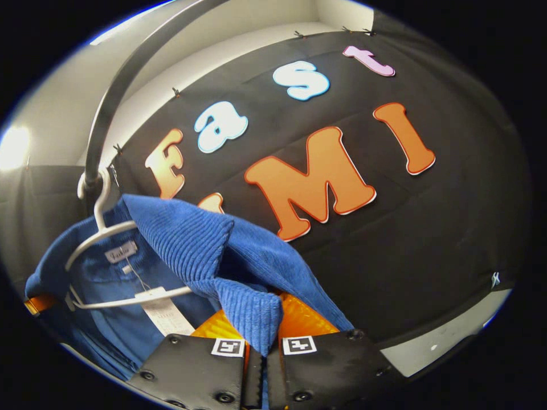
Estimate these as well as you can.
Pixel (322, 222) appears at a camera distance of 58.3 centimeters.
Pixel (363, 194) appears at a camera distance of 54.9 centimeters.
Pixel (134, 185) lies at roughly 62.6 centimeters from the camera.
